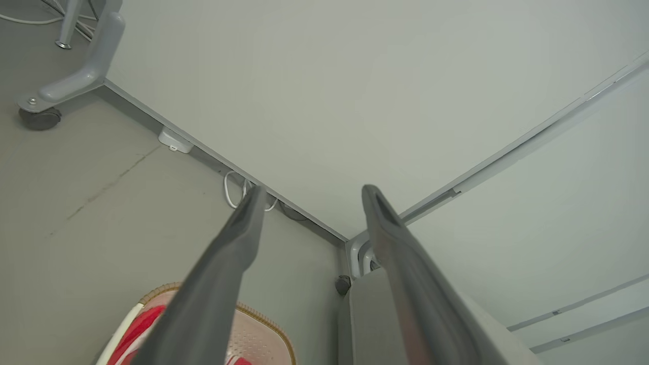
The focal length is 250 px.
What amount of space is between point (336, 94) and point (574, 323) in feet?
5.476

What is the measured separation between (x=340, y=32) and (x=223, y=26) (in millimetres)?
266

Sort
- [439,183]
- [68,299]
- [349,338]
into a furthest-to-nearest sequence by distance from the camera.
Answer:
[439,183], [349,338], [68,299]

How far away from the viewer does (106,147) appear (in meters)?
0.593

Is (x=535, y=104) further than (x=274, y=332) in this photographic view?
Yes

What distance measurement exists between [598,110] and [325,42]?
76.3cm

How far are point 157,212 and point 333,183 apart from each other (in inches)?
19.56

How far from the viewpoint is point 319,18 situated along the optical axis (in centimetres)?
54.6

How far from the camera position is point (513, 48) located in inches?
22.64

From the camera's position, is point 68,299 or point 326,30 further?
point 326,30

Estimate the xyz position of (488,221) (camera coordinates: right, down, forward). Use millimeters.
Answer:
(609, 173, 908)

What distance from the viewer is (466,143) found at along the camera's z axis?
732 millimetres

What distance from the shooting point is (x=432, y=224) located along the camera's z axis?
0.932 m

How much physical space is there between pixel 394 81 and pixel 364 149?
0.206m

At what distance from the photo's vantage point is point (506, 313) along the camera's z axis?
1.285 metres

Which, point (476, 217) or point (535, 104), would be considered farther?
point (476, 217)

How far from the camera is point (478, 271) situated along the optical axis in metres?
1.085

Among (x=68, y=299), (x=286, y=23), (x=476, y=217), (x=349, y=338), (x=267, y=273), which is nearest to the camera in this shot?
(x=68, y=299)

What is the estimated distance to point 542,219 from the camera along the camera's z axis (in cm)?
89.0

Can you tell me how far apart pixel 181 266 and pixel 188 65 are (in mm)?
484

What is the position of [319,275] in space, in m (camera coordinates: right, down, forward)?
(-0.017, 0.351, 0.863)

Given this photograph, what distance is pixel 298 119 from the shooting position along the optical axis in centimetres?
68.7

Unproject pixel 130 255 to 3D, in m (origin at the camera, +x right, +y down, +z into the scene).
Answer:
(-0.401, 0.166, 0.495)
